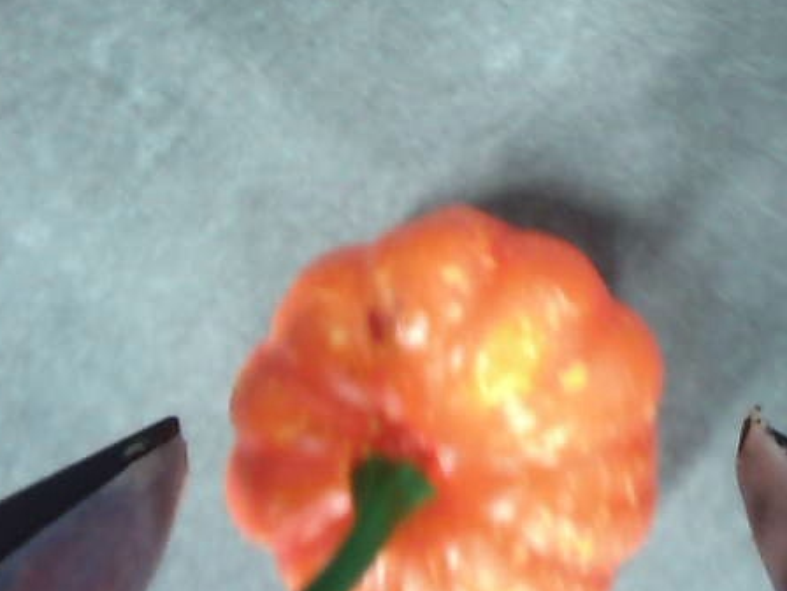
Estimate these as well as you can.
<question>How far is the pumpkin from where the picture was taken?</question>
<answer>Roughly 13 centimetres.</answer>
